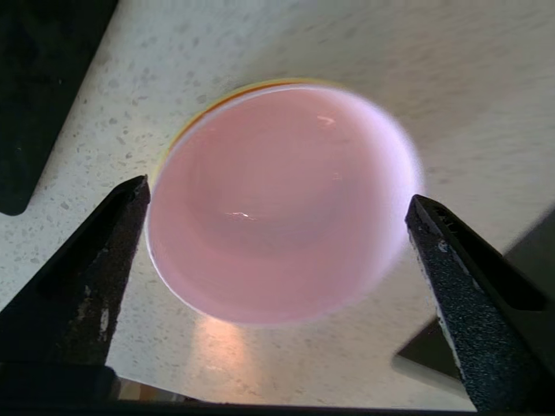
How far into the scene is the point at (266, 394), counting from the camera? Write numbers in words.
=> Twelve inches
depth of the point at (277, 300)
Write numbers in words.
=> Eight inches
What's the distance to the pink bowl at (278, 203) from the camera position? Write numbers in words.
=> Eight inches
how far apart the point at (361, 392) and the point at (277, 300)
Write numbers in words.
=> Eight inches
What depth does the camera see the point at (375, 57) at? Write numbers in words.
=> Eight inches
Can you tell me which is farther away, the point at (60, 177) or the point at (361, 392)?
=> The point at (361, 392)
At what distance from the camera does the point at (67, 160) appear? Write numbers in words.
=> Seven inches
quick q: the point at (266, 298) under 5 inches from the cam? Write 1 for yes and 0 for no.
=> 0
